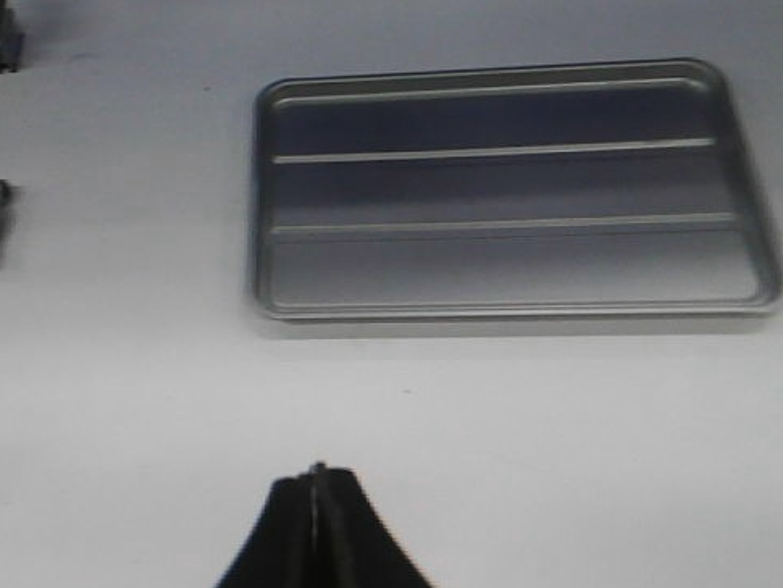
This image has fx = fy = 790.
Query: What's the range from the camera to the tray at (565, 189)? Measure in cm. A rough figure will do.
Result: about 37 centimetres
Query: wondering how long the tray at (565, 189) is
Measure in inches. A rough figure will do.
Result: about 9 inches
